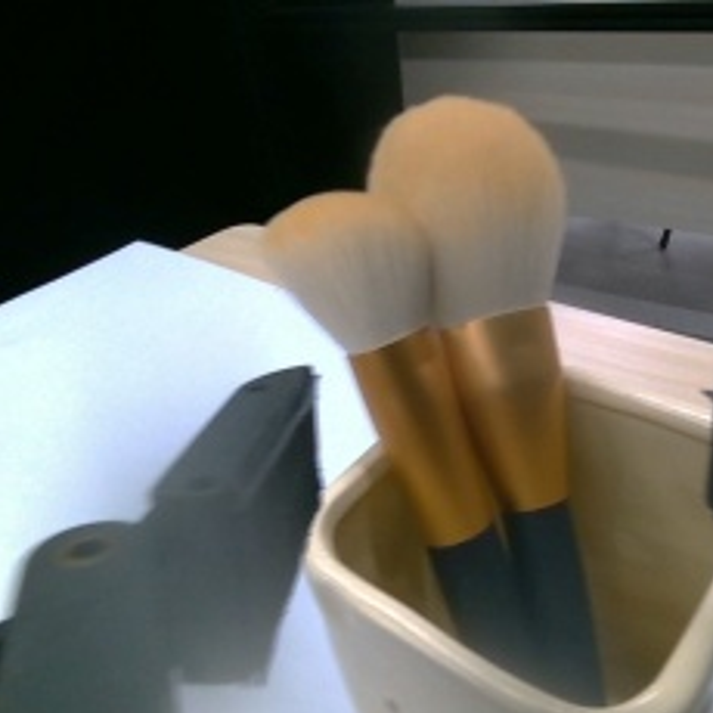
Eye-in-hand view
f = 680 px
Measured horizontally, which side edge of the photo is a longer distance from the copper ferrule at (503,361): left or right?
Left.

If I pad the canvas so the copper ferrule ends up centred, which side needs the extra padding, left or right?
Right.

